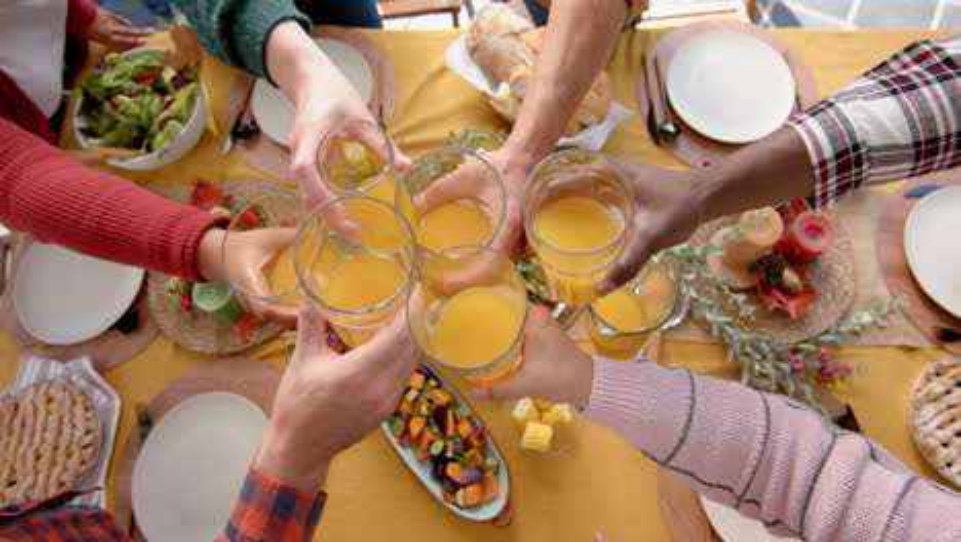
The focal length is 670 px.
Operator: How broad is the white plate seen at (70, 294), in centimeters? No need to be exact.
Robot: Probably around 23 centimeters.
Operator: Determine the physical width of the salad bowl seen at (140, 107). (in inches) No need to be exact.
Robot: Close to 10 inches.
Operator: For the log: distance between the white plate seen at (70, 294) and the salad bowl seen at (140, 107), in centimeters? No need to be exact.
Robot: They're about 39 centimeters apart.
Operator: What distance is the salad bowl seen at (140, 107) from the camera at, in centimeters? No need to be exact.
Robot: It's about 133 centimeters away.
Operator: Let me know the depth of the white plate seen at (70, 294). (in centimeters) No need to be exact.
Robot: 125 centimeters, roughly.
